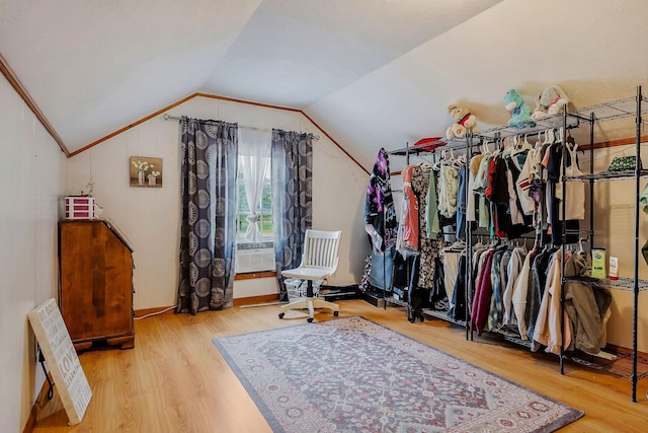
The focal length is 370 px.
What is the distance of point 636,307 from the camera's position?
7.16 ft

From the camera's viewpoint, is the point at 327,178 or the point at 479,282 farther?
the point at 327,178

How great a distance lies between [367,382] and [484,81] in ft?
7.92

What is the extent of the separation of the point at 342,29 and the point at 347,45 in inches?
10.2

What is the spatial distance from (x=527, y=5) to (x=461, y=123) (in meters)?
1.18

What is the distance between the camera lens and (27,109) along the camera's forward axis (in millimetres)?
1832

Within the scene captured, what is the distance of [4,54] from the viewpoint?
49.7 inches

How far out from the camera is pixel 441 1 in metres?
2.27

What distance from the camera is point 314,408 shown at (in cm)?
208

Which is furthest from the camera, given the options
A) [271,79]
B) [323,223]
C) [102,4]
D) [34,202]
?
[323,223]

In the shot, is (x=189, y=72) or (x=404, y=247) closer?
(x=189, y=72)

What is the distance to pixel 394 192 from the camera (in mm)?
4598

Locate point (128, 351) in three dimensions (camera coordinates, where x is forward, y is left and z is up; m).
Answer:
(2.93, 1.55, -1.07)

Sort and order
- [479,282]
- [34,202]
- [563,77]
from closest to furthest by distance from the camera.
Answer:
1. [34,202]
2. [563,77]
3. [479,282]

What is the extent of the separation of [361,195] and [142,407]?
3767 mm

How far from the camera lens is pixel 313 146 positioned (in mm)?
4863

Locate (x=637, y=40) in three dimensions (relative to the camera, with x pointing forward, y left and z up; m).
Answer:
(2.14, -1.81, 1.02)

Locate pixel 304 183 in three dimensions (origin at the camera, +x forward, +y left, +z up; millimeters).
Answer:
(4680, 250, 423)

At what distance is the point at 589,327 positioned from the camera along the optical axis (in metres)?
2.49

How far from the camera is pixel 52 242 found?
8.45ft

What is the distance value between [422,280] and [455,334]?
1.86 ft

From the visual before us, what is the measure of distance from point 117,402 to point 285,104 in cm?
351

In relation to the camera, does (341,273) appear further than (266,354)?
Yes
